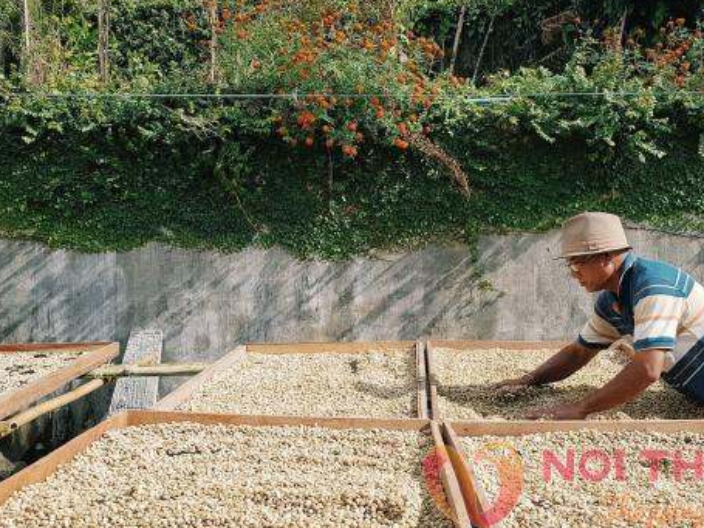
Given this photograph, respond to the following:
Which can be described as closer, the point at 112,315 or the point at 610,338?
the point at 610,338

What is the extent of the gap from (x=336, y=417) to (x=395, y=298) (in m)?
3.33

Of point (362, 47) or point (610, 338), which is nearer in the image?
point (610, 338)

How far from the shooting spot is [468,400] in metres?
3.11

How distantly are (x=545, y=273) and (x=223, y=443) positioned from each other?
3.87 metres

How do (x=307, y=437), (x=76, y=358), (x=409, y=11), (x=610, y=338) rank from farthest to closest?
(x=409, y=11) > (x=76, y=358) > (x=610, y=338) > (x=307, y=437)

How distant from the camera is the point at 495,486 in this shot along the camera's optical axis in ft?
6.65

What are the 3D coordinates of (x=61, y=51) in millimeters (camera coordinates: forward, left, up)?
(7554, 2891, 2110)

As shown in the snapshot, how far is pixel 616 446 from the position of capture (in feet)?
7.73

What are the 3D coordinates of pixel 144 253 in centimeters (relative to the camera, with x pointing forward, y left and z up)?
(603, 165, 9)

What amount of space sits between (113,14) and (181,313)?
18.3 ft

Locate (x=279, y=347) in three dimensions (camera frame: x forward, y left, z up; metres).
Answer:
(4.37, 0.42, -0.49)

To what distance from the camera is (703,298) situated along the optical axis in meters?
2.76

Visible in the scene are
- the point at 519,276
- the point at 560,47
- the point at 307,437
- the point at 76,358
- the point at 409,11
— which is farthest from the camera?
the point at 560,47

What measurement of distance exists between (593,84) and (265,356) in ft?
11.2

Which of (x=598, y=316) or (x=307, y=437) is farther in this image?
(x=598, y=316)

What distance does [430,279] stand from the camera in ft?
19.4

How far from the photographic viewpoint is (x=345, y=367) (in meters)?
3.85

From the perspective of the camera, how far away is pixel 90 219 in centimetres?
604

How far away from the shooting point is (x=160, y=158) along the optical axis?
603 centimetres

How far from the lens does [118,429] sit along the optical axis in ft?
8.84

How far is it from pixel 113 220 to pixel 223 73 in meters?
1.50

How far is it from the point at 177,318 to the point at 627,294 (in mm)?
4052
